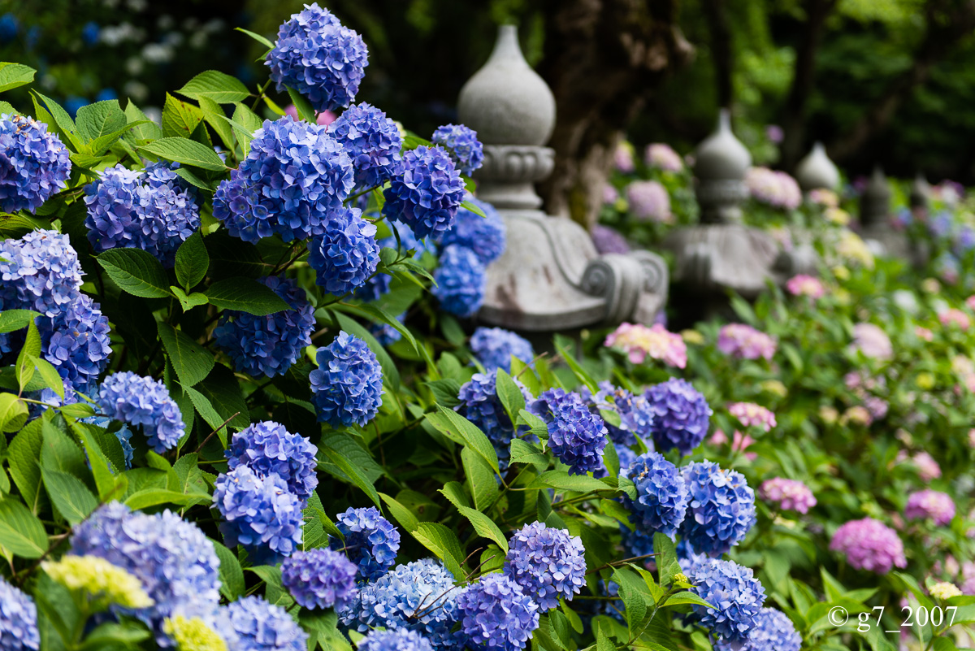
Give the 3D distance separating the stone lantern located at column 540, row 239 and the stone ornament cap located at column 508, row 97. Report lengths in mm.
approximately 309 mm

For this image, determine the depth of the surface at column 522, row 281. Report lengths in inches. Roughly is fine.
approximately 98 in

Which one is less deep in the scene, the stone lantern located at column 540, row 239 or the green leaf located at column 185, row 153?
the green leaf

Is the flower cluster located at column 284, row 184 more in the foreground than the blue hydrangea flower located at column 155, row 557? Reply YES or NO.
NO

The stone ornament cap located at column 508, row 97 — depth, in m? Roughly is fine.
approximately 2.48 m

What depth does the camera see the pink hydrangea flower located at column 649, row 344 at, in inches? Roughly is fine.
approximately 85 in

